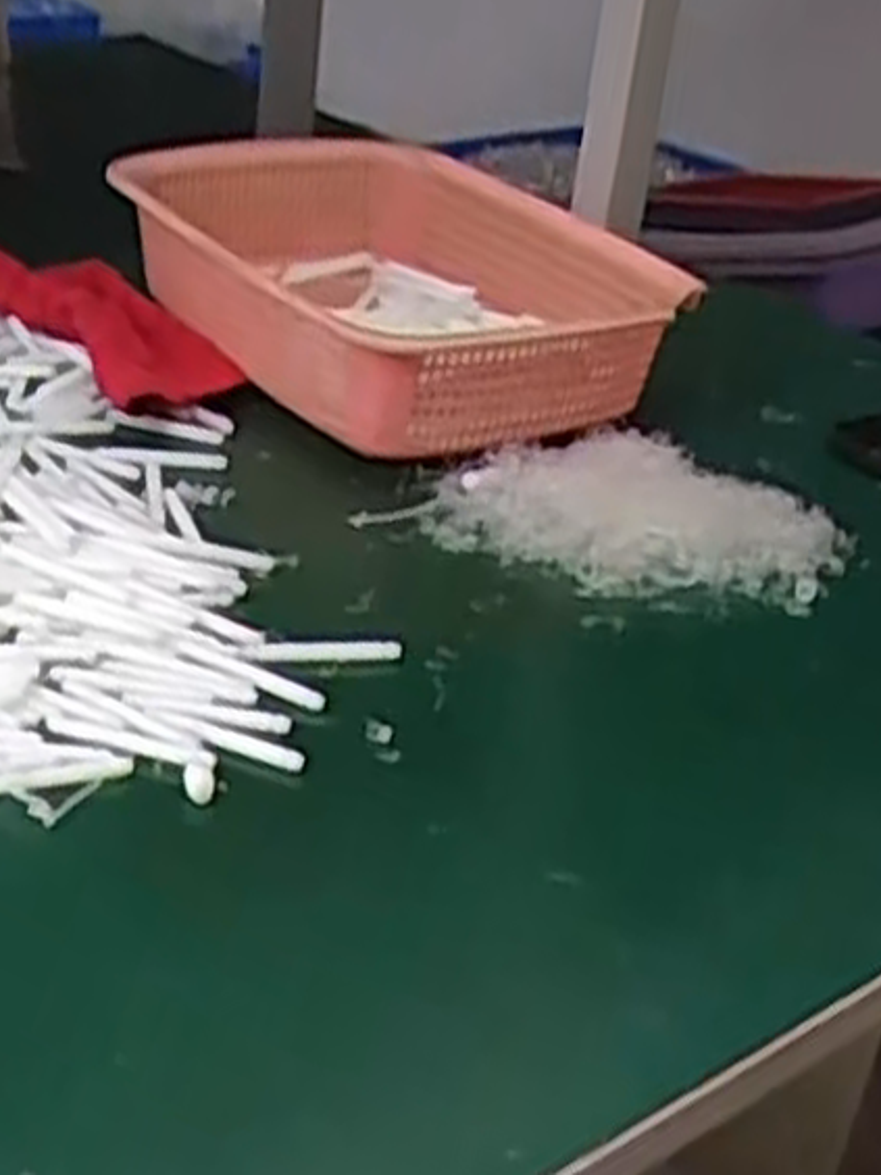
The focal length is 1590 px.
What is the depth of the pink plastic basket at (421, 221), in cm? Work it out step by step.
Opposite edges: (109, 167), (633, 412)
Actual size ≈ 30.4 cm
Size in the image = √((633 - 109)² + (412 - 167)²) = 578 px
Distance from the camera = focal length · actual size / size in the image = 1590 · 30.4 / 578 = 83.6 cm
